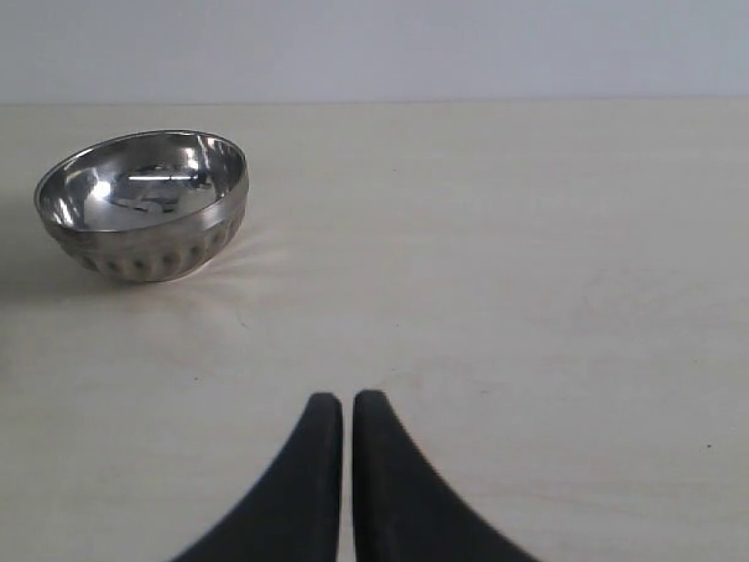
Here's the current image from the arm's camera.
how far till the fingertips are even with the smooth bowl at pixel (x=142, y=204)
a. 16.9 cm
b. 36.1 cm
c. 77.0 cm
b
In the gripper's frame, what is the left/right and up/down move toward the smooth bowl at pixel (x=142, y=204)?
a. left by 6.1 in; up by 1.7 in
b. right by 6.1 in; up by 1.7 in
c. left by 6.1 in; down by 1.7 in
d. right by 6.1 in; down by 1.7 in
c
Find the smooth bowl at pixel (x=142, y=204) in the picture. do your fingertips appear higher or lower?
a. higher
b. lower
b
